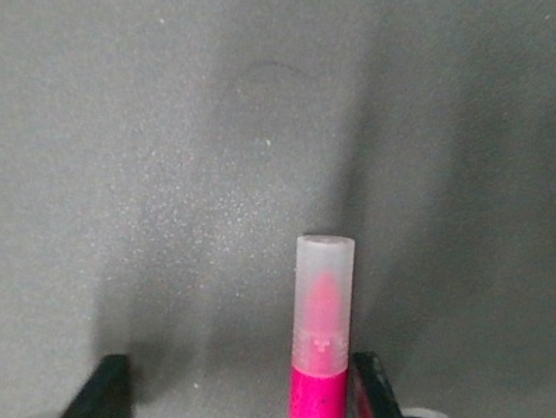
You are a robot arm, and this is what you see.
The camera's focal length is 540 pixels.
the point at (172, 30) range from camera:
0.146 meters
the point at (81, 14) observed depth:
0.148 meters
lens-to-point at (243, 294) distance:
0.151 meters
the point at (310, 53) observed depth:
0.142 meters
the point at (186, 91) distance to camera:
0.147 meters
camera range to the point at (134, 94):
0.148 meters
